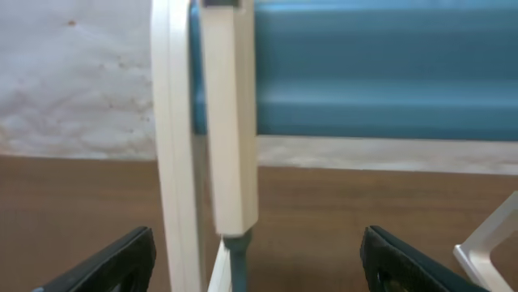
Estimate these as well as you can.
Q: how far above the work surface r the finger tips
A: 197 mm
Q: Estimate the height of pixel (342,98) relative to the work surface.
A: 226 mm
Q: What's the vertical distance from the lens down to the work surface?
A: 273 mm
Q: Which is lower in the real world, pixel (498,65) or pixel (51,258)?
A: pixel (51,258)
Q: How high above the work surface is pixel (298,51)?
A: 247 mm
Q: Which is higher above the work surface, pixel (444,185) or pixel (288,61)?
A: pixel (288,61)
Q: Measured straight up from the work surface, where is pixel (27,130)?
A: 55 mm
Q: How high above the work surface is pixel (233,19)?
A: 264 mm
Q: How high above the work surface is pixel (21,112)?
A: 93 mm
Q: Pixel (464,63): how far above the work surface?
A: 242 mm
